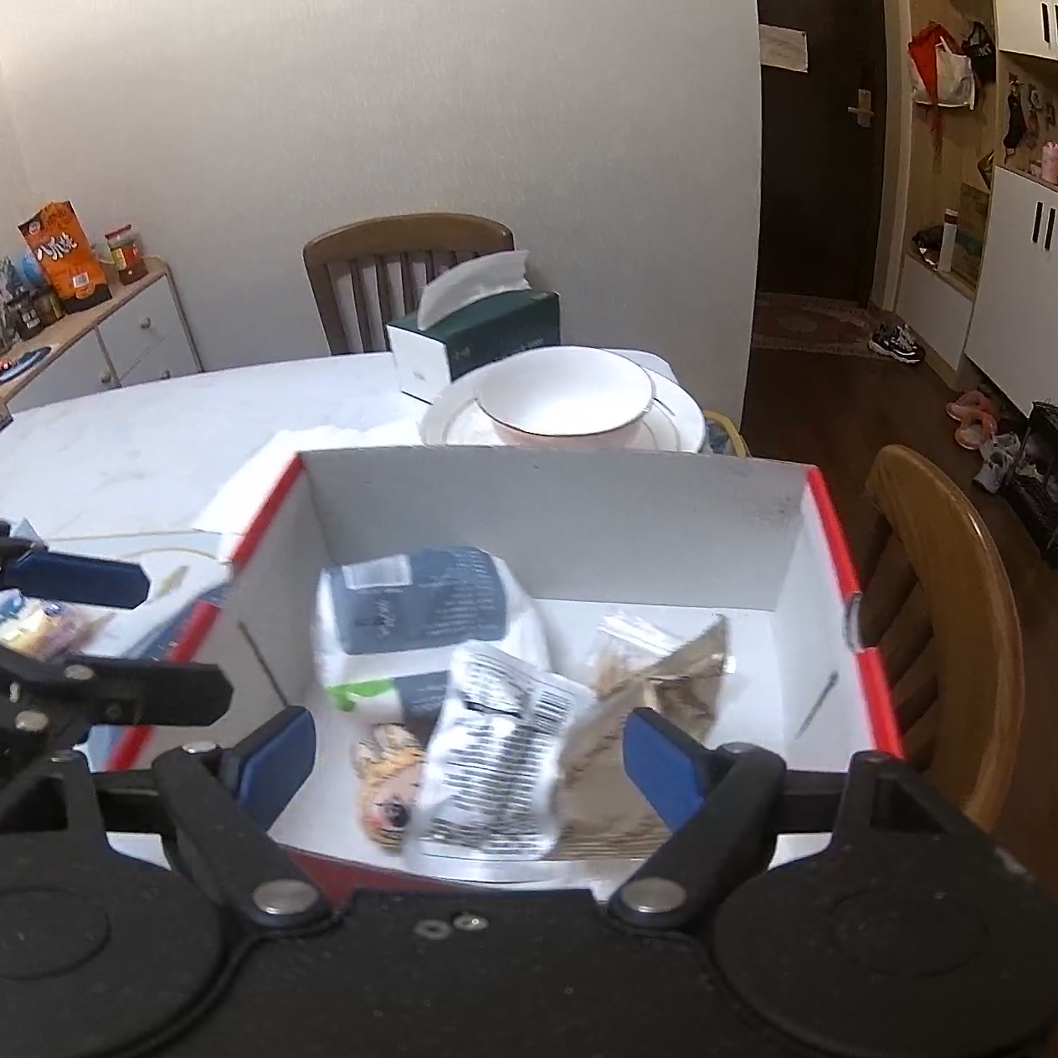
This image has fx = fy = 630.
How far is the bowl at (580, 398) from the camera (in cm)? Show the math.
Actual span ~ 11.4 cm
Edges: (476, 392), (653, 400)
Span in pixels = sqrt((653 - 476)**2 + (400 - 392)**2) = 177 px
Distance = focal length * actual span / span in pixels = 630 * 11.4 / 177 = 40.6 cm
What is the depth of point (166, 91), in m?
0.893
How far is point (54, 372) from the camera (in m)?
0.889
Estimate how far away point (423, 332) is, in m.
0.513
